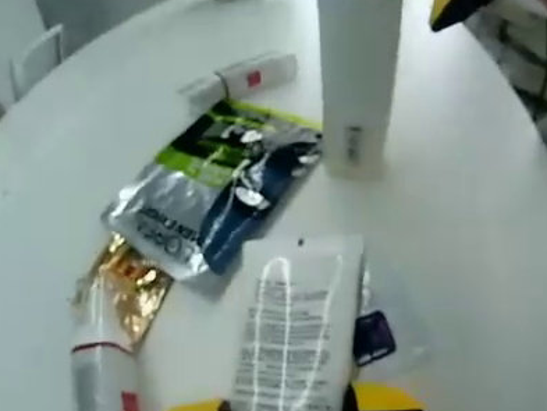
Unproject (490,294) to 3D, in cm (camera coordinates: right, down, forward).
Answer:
(12.0, 4.4, 12.6)

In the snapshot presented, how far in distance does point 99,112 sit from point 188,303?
323 mm

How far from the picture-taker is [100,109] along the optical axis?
0.343 metres

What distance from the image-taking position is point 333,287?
11.9 cm

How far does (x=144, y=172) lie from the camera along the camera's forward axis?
224 millimetres

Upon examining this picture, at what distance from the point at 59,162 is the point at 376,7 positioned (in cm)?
34.0

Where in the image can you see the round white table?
(471, 240)

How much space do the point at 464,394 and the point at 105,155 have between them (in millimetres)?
335

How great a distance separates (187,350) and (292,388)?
6.6cm

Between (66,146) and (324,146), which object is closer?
(324,146)

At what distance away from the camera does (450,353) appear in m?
0.112

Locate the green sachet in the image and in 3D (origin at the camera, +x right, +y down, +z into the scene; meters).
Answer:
(234, 163), at (-0.027, -0.030, 0.208)

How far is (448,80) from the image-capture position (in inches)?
11.07

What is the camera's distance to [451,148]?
0.203 m

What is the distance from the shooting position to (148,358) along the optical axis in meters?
0.130

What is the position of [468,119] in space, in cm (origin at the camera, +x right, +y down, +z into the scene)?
(18.0, -8.9, 22.9)

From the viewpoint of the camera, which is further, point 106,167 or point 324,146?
point 106,167

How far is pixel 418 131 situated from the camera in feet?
0.717

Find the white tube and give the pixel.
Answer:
[283,379]

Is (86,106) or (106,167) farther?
(86,106)
